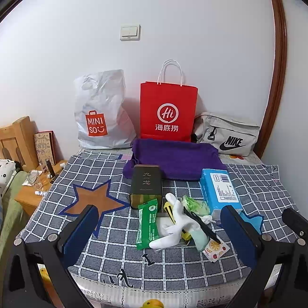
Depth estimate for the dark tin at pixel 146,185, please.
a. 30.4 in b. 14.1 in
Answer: b
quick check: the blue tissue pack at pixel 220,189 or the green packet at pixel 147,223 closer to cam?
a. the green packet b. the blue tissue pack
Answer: a
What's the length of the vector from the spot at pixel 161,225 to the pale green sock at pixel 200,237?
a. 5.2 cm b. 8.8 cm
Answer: b
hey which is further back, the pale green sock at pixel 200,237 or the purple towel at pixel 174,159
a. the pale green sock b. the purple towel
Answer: b
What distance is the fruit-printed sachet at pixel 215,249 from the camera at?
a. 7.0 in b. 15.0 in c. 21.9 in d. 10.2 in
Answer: d
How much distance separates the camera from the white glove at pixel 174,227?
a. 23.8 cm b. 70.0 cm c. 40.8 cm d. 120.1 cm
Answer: a
